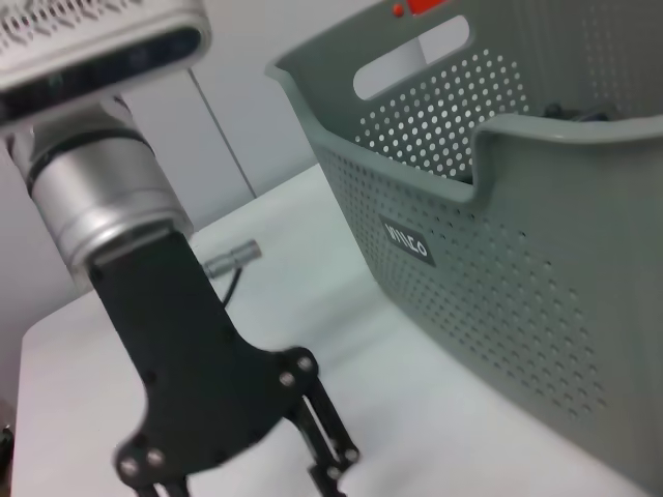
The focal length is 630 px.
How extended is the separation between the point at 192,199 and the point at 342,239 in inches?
9.93

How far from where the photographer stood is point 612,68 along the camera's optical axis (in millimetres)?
495

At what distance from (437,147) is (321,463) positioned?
326 mm

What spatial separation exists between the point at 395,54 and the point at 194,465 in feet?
2.098

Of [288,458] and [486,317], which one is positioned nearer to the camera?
[486,317]

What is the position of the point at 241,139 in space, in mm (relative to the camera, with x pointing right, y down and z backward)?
(-116, -136, -762)

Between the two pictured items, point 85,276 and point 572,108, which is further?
point 572,108

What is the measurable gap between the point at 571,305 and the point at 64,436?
1.431 feet

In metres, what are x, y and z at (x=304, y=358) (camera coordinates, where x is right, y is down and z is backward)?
(-0.015, 0.047, -0.273)

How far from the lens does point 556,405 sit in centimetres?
30.6

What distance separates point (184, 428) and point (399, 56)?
0.634m

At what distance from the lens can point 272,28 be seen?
0.725 meters

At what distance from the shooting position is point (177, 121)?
0.726 metres

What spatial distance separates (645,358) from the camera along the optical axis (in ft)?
0.744

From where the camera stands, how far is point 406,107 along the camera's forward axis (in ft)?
1.674

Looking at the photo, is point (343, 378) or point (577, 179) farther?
point (343, 378)

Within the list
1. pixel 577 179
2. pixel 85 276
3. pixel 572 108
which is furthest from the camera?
pixel 572 108

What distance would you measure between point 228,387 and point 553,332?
5.45 inches

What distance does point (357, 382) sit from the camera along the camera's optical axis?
0.428m

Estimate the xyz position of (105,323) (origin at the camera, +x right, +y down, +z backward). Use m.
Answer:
(-0.242, 0.075, -0.657)

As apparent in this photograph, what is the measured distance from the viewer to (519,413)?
13.93 inches

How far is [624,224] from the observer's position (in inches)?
7.65

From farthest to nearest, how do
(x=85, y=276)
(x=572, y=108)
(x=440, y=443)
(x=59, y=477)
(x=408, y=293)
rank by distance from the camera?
1. (x=572, y=108)
2. (x=59, y=477)
3. (x=408, y=293)
4. (x=440, y=443)
5. (x=85, y=276)
